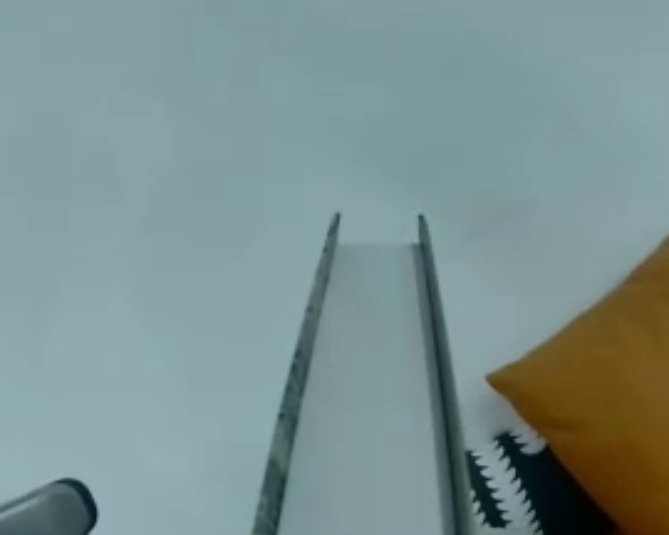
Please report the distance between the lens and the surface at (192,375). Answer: Approximately 20.7 in
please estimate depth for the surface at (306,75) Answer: Approximately 20.0 in
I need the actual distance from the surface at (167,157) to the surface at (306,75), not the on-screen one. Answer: Approximately 8.5 in
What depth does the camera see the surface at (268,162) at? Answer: Approximately 20.2 in
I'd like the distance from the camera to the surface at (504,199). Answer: Approximately 19.6 in
